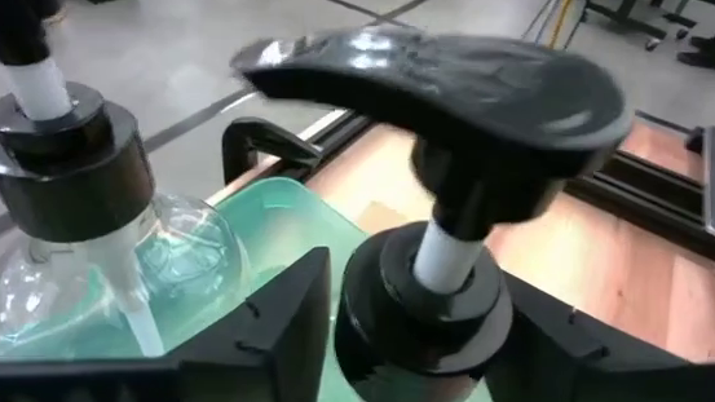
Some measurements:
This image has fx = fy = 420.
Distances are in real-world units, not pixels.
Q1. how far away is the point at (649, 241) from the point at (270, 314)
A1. 43.4 cm

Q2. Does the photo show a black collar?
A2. Yes

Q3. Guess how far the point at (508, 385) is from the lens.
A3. 8.0 cm

